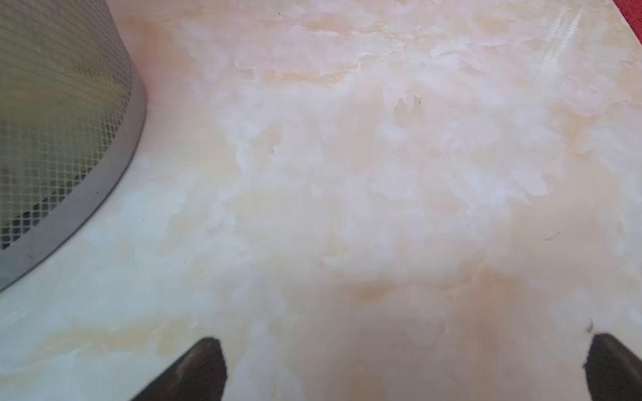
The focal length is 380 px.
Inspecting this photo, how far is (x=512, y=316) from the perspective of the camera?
6.24 inches

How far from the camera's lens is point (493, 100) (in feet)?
0.727

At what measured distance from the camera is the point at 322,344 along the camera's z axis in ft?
0.525

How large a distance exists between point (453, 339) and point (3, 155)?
0.599 feet

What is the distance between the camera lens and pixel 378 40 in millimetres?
253

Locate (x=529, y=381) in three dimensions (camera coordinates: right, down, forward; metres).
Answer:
(0.083, 0.067, 0.146)

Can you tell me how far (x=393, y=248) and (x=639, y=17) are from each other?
388 millimetres

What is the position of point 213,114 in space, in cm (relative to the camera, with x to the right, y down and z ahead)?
(-5.7, -4.6, 22.4)

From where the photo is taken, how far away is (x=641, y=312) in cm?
15.4

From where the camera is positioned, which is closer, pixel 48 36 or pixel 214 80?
pixel 48 36

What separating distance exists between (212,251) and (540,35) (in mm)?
263

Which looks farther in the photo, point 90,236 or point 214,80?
point 214,80

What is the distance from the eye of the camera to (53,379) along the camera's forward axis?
0.165 meters

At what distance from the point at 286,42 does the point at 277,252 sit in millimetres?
141

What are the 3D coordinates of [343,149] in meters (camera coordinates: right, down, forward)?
(0.014, -0.027, 0.208)

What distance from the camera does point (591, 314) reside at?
15.5 centimetres

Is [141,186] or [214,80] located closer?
[141,186]

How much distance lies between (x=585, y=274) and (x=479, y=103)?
110 millimetres

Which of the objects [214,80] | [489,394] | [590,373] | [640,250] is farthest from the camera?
[214,80]

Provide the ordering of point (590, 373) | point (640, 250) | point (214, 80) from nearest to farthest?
point (590, 373) < point (640, 250) < point (214, 80)

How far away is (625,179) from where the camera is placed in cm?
18.7

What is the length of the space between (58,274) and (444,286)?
159 millimetres

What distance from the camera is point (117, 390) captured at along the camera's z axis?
0.161 metres
